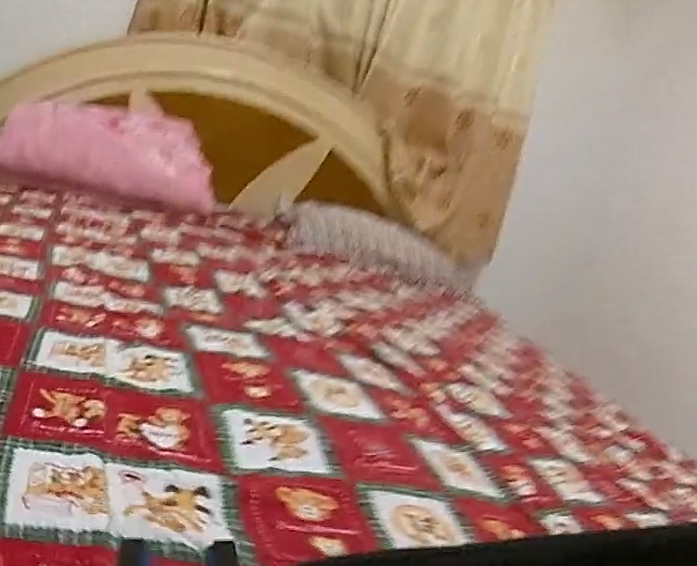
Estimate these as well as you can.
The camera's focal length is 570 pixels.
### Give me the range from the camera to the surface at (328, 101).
I'd say 187 cm.

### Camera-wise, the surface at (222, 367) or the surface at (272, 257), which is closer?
Should be the surface at (222, 367).

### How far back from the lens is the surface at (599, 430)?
Somewhere near 90 cm.

